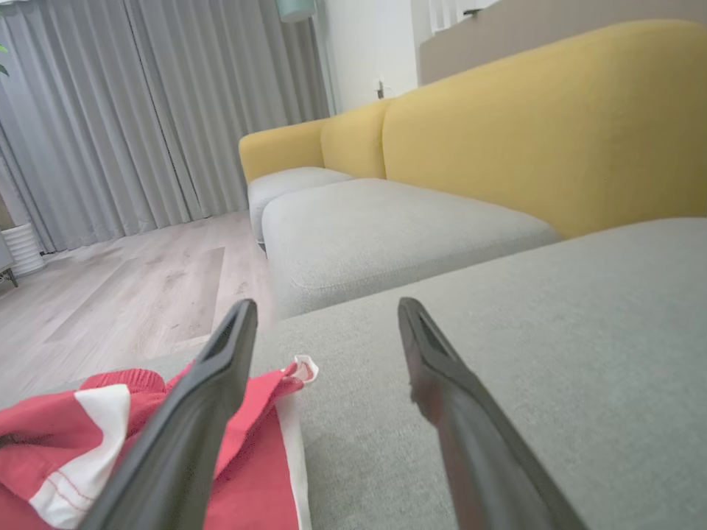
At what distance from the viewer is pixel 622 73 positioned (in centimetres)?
63.9

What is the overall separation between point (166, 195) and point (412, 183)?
8.810 ft

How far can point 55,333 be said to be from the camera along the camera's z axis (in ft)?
4.58

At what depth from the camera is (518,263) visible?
489mm

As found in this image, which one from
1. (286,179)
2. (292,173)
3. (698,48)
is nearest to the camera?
(698,48)

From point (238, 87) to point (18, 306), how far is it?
2.43 meters

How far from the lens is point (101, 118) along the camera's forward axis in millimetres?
2915

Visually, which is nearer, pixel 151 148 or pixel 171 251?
pixel 171 251

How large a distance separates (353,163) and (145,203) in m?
2.25

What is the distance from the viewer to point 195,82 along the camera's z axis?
3.06 m

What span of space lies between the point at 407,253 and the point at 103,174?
3390 mm

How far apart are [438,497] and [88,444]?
0.608 feet

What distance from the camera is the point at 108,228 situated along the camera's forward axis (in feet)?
10.31

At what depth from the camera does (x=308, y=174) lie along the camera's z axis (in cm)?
209.7

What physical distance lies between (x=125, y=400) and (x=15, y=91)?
3929 mm

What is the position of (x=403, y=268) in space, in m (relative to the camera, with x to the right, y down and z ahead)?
(0.090, 0.006, 0.660)

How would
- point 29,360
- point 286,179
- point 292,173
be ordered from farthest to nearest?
point 292,173, point 286,179, point 29,360

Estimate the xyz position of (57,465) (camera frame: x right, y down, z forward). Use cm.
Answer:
(-13.6, 9.2, 14.7)

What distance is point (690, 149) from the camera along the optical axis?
688 millimetres

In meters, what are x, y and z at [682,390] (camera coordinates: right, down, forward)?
(0.219, 0.084, 0.243)

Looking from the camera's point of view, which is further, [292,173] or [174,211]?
[174,211]

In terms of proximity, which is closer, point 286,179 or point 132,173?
point 286,179

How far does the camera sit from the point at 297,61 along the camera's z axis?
326.9 cm
